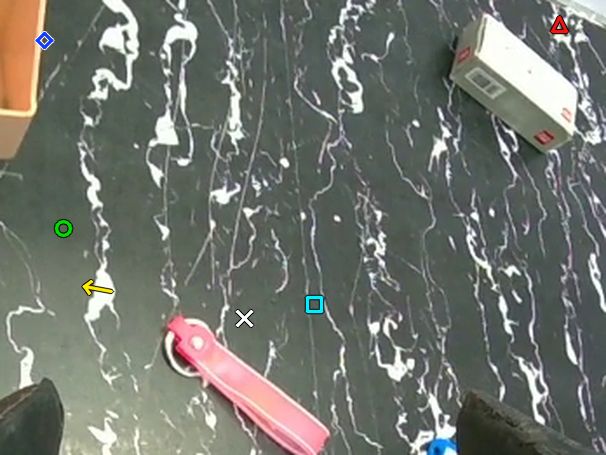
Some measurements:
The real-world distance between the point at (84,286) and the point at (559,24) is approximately 577 mm.
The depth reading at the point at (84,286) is 332 mm.
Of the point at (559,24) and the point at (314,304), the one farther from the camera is the point at (559,24).
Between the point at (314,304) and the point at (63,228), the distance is 152 mm.
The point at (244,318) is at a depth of 378 mm.
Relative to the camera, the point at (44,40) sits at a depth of 376 mm.
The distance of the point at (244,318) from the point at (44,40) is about 186 mm.
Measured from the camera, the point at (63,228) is 339 mm away.
